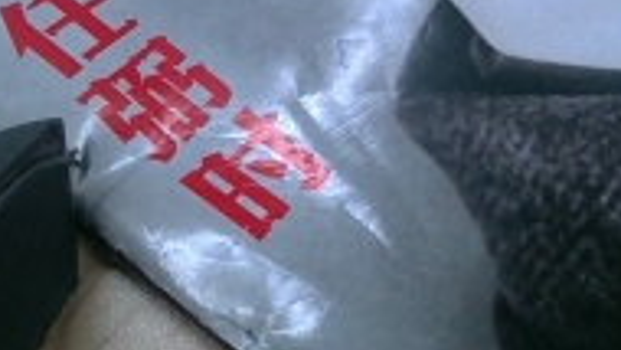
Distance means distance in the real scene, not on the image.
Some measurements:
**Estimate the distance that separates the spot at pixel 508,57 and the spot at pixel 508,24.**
0.2 inches

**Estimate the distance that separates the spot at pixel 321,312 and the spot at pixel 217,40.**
1.8 inches

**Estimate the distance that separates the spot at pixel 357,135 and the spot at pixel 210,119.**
0.9 inches

